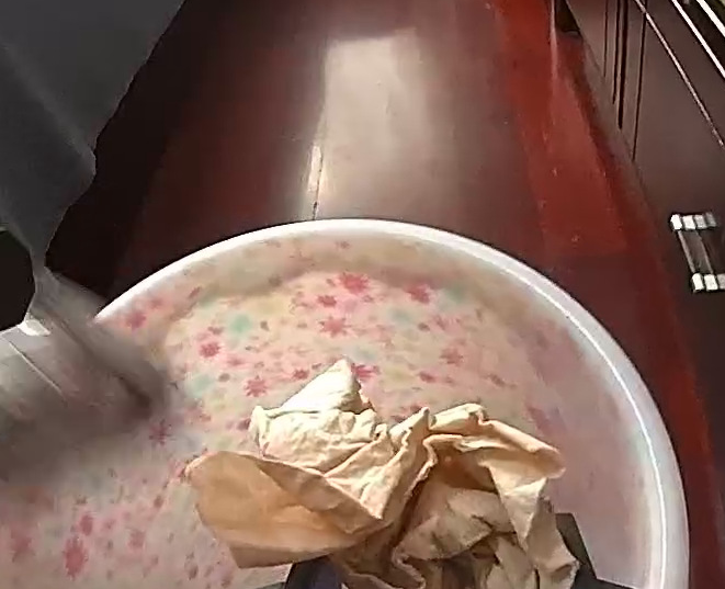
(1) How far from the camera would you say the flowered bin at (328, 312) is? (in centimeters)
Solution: 26.4 cm
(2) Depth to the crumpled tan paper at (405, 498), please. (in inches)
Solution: 3.9 in
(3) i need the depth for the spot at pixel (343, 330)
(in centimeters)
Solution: 27.3 cm
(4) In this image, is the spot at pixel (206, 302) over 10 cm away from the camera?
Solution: Yes
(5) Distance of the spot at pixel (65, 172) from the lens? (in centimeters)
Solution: 76.9 cm
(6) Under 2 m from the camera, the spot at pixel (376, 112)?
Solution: Yes
